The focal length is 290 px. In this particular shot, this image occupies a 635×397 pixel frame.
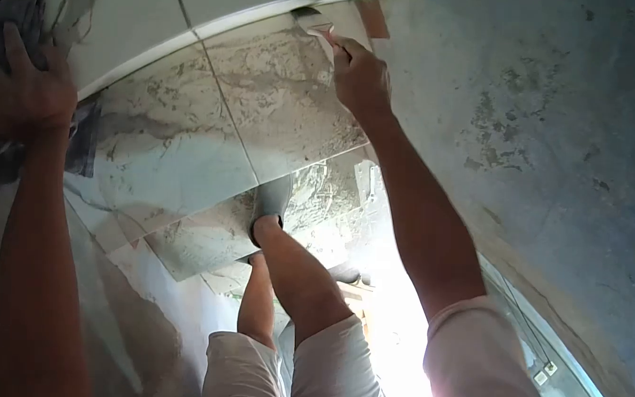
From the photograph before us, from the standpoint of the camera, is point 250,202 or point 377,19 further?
point 250,202

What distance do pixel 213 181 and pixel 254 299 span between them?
19.10 inches

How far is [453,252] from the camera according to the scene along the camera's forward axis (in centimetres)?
27.7

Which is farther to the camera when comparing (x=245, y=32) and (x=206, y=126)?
(x=206, y=126)

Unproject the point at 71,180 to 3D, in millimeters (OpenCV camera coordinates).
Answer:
(-457, -45, 400)

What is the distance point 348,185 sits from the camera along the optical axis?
885 millimetres

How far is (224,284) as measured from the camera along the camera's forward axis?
116.3cm

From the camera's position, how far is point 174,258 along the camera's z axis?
2.586ft

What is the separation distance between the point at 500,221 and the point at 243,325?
0.706 m

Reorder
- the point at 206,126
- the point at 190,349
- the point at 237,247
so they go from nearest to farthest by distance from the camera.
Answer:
the point at 206,126, the point at 190,349, the point at 237,247

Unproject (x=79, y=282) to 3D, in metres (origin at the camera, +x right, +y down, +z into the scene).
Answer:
(-0.427, 0.144, 0.377)

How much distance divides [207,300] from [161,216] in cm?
64.0

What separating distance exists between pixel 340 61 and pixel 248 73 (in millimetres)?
184

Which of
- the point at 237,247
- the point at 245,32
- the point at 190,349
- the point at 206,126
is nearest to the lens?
the point at 245,32

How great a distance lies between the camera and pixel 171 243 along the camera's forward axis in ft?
2.511

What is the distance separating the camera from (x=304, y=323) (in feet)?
1.394

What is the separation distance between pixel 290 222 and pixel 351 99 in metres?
0.567

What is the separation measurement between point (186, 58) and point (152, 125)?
129 mm

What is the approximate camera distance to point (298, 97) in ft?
1.666

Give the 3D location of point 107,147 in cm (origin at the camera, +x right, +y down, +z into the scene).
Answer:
(-37.3, -10.0, 41.8)

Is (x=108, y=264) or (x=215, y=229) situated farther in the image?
(x=215, y=229)

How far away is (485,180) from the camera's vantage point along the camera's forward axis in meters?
0.390

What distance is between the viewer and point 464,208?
18.85 inches
